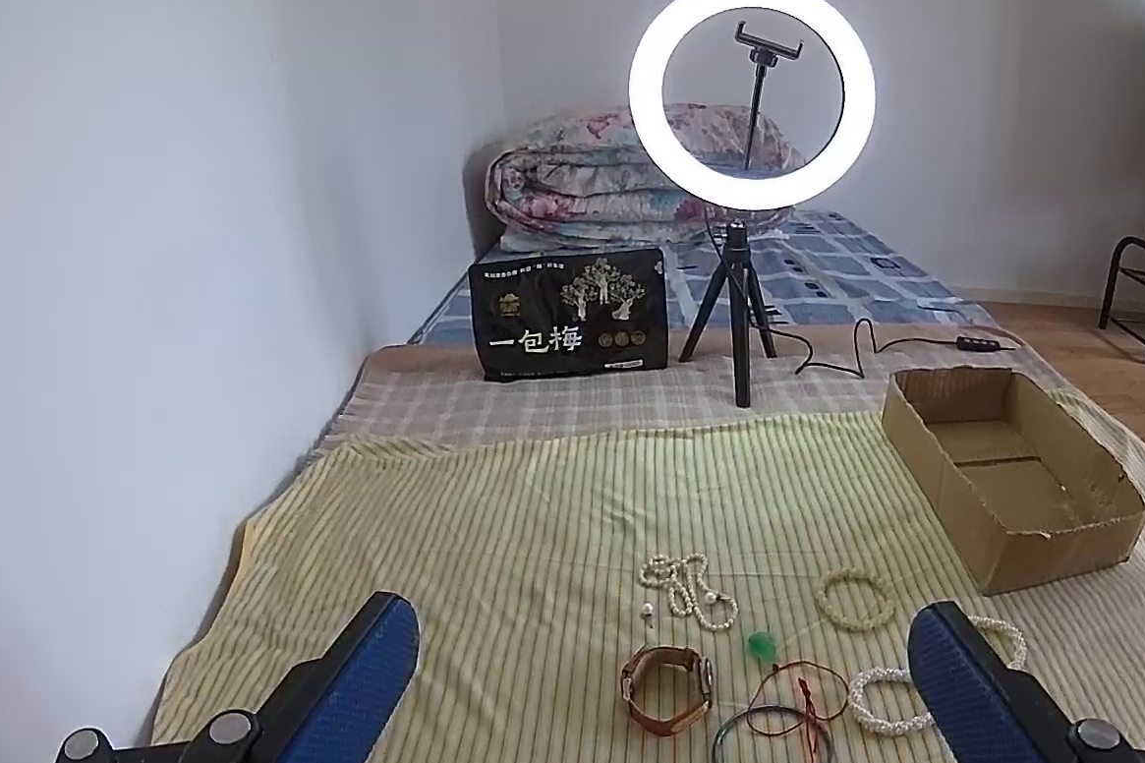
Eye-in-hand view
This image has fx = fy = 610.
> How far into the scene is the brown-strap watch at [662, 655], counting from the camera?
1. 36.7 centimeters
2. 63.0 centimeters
1
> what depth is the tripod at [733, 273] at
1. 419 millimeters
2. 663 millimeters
2
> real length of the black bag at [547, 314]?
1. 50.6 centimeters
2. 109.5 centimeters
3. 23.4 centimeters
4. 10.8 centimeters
3
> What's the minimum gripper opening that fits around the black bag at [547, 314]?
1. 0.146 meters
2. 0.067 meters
1
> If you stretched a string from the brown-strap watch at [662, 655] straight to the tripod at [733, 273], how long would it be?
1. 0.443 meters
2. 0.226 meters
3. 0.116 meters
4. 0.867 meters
1
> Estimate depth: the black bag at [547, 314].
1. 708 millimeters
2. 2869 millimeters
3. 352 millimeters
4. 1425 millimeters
1
